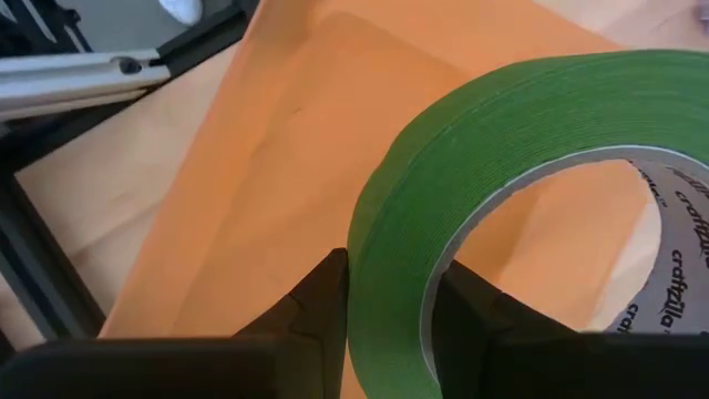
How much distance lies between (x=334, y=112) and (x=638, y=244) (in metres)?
0.206

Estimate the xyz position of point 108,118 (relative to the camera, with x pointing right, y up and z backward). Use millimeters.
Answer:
(-141, 48, -205)

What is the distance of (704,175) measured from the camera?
3.07 inches

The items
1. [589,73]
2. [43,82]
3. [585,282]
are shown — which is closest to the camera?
[589,73]

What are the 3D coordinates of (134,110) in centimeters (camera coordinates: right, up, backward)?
(-12.6, 5.3, -20.6)

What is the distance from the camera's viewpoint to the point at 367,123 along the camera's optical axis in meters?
0.211

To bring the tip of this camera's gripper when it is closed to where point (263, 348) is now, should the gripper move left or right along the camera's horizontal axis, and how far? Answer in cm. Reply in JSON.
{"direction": "left", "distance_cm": 1.9}

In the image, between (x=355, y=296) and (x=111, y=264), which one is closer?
(x=355, y=296)

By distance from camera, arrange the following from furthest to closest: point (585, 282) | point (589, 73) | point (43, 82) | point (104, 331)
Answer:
point (585, 282) → point (104, 331) → point (43, 82) → point (589, 73)

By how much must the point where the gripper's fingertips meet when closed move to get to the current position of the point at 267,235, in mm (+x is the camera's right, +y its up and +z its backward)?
(-60, -2, -101)

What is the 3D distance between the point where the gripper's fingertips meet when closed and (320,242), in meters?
0.107

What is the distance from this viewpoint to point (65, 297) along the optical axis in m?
0.191

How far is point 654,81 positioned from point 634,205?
7.55 inches

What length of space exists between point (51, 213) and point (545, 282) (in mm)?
296

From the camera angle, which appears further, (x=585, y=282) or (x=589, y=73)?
(x=585, y=282)

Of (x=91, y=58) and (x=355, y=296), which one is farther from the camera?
(x=91, y=58)

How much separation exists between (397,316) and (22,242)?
21.4cm

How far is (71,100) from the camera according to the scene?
0.177 metres

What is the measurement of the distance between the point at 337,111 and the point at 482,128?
14.7 cm

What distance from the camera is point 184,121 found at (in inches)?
8.15

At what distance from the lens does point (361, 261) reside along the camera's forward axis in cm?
8.1

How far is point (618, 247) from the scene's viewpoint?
0.221 metres

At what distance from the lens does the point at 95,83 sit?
180 mm

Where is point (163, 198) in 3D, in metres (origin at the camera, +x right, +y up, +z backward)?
(-0.109, 0.001, -0.207)

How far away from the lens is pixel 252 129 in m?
0.207

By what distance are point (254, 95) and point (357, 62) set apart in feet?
0.207

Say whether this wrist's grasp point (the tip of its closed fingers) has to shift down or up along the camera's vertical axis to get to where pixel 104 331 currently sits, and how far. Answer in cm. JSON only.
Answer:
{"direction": "down", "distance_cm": 5.1}
